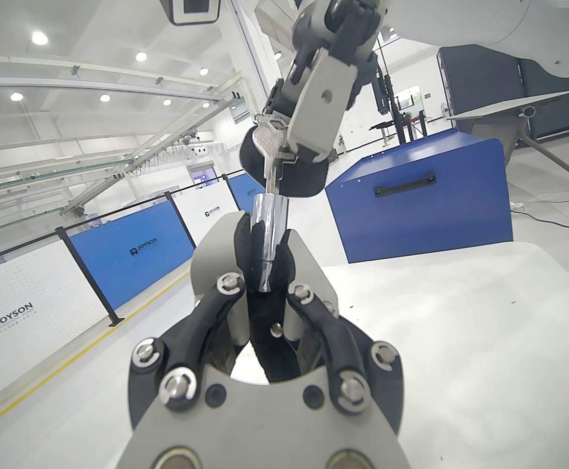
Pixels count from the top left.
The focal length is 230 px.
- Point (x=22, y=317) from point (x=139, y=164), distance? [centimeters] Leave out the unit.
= 451.5
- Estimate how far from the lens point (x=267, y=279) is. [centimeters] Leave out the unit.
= 10.8
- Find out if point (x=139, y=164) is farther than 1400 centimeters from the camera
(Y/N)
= N
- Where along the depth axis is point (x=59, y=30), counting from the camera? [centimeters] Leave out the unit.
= 260.4
